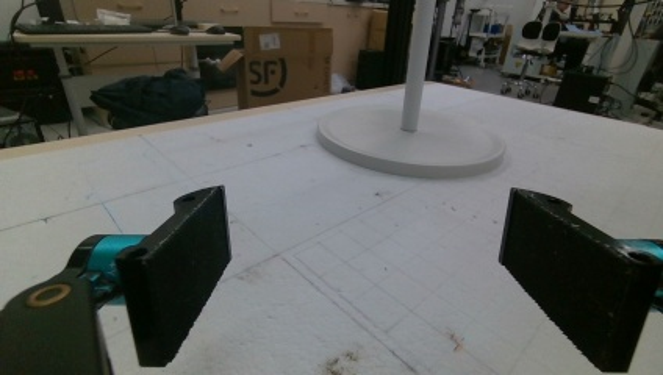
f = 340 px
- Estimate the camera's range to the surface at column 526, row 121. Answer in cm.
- 50.9 cm
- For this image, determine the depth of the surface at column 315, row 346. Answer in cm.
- 15.4 cm
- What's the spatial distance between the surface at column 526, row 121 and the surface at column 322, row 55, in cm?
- 165.5 cm
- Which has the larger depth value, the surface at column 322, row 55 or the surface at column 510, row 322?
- the surface at column 322, row 55
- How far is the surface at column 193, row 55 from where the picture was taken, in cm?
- 182.9 cm
